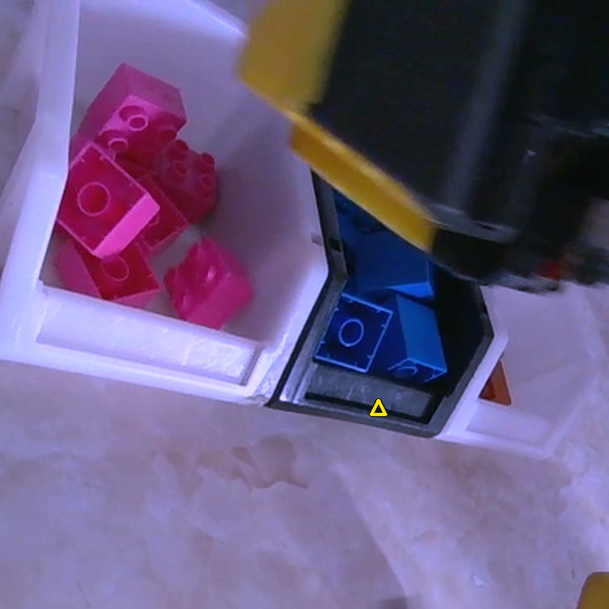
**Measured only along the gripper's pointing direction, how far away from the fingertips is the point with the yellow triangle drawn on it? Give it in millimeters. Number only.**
208

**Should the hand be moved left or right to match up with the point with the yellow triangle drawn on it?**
right

